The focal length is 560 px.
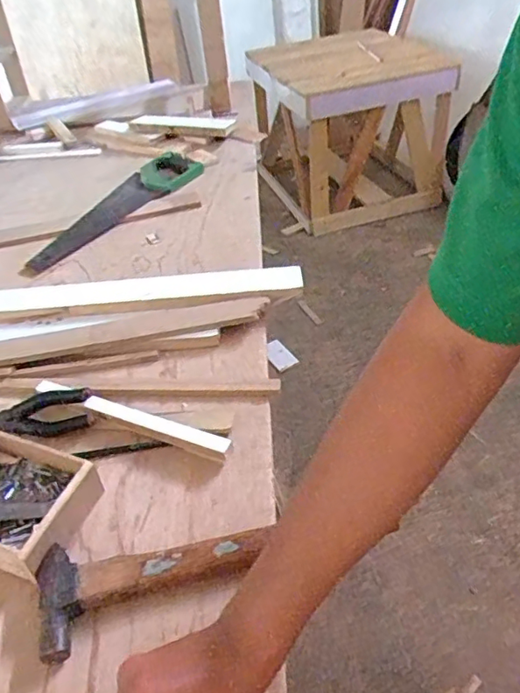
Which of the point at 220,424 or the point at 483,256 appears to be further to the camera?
the point at 220,424

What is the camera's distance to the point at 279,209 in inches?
91.10

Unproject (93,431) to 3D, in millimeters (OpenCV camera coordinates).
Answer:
(-184, 94, 613)

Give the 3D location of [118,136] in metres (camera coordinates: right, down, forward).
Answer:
(-0.326, -0.484, 1.283)

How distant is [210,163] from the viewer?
114.6 cm

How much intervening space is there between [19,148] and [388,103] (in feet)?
4.981

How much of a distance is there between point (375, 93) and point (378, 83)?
0.118 ft

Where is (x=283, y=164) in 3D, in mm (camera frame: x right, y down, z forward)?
(106, -831, 2546)

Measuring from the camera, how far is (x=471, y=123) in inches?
94.10

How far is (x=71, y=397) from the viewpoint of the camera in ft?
2.033

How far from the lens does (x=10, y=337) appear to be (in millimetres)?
728

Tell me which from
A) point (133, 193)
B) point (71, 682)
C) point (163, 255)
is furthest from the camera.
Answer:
point (133, 193)

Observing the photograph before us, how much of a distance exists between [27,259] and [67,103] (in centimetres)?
71.2

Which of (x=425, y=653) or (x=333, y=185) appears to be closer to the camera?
(x=425, y=653)

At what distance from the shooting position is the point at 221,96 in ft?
4.737

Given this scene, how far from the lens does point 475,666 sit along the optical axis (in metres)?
1.082

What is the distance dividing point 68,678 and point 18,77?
67.93 inches

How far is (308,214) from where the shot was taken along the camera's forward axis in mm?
2348

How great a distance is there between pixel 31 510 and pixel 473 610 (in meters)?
1.008

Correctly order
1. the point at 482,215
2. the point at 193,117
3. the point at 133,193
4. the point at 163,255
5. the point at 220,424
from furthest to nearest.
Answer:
the point at 193,117, the point at 133,193, the point at 163,255, the point at 220,424, the point at 482,215

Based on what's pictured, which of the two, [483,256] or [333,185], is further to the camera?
[333,185]

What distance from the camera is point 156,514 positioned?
0.534 m

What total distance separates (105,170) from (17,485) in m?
0.826
